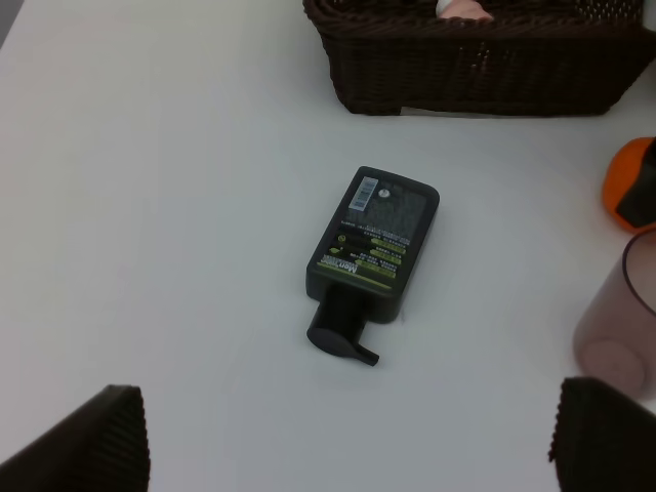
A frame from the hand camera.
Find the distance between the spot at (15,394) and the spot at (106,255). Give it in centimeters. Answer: 10.8 cm
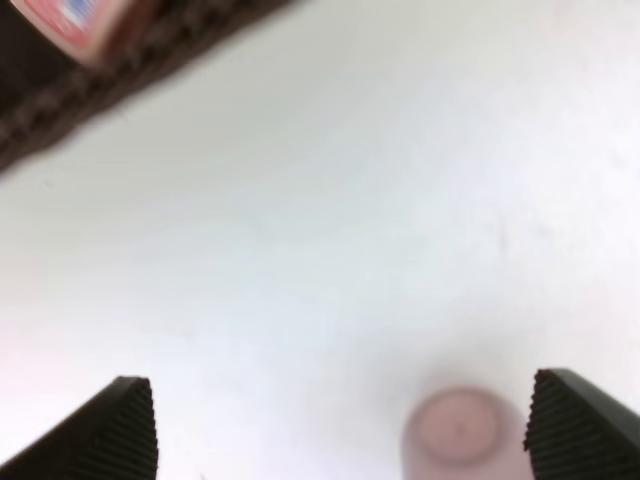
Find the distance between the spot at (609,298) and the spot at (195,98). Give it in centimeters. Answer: 21.4 cm
